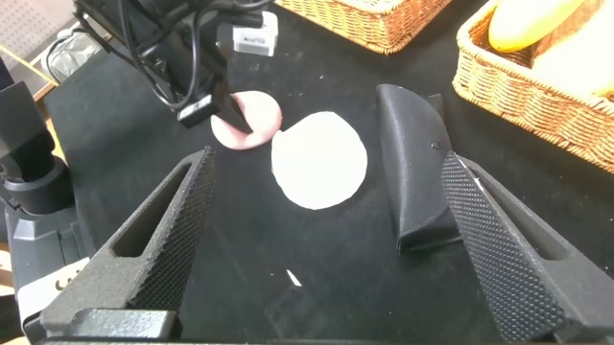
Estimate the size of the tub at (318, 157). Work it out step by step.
True size ~ 10.2 cm
Opposite edges: (279, 184), (360, 139)
Size in the image = sqrt((360 - 279)**2 + (184 - 139)**2) = 93 px
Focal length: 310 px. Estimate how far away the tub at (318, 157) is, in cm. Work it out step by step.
Depth = focal length * true size / size in the image = 310 * 10.2 / 93 = 34.0 cm
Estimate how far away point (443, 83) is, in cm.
35.8
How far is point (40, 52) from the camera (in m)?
2.272
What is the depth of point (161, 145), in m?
0.474
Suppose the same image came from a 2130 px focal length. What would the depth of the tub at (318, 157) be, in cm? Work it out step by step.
Depth = focal length * true size / size in the image = 2130 * 10.2 / 93 = 233.6 cm
